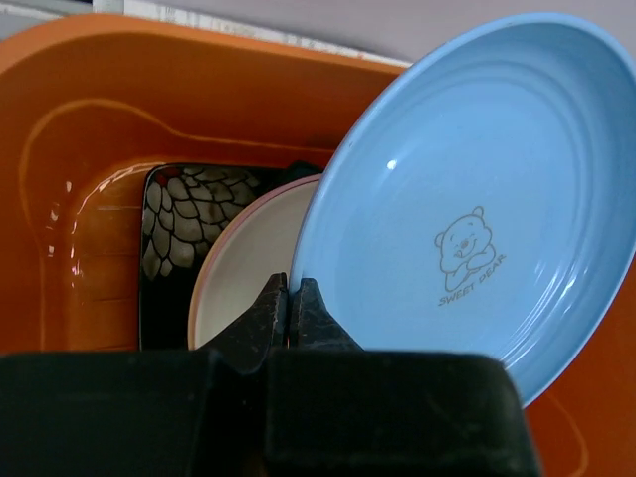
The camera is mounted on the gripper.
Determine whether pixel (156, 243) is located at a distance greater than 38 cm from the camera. no
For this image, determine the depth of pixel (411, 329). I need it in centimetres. approximately 19.2 cm
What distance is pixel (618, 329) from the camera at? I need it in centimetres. approximately 27.6 cm
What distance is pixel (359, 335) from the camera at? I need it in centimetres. approximately 17.6 cm
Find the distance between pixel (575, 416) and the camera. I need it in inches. approximately 11.5 in
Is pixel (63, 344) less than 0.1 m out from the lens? no
